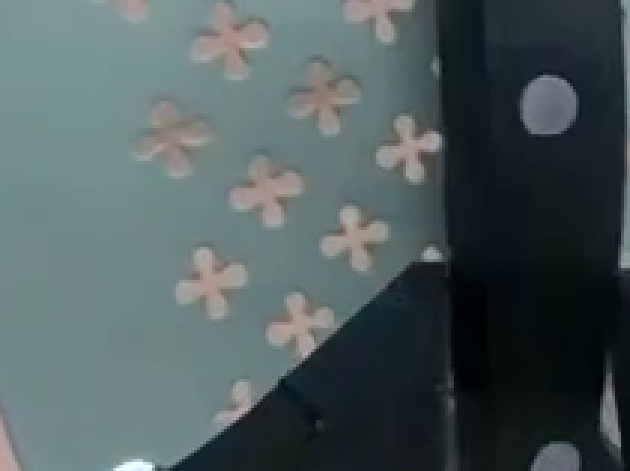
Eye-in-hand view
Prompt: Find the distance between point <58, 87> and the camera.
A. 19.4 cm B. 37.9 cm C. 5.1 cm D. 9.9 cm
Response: D

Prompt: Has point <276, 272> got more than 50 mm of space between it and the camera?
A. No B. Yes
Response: B

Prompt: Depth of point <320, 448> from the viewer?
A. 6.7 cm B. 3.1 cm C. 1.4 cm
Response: A

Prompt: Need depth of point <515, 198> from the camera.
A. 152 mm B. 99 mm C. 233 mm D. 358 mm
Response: B

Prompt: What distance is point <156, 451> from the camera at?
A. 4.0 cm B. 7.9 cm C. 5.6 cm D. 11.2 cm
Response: D

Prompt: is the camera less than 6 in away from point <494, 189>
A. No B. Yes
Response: B

